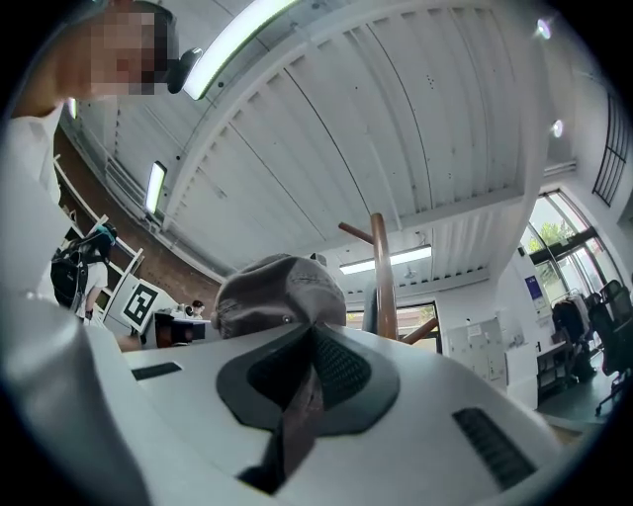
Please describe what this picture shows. A wide-angle view of a bright indoor workspace shows a cap and a wooden post near the camera, with people, shelves, chairs and windows around the room beneath a white ceiling.
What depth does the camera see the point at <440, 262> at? Roughly 85.8 in from the viewpoint.
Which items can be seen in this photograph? A cap, a wooden stand, people, ceiling lights, office chairs and windows
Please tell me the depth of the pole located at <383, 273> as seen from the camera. Close to 10.8 in.
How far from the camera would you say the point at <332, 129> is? Roughly 43.6 in from the viewpoint.
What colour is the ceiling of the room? White
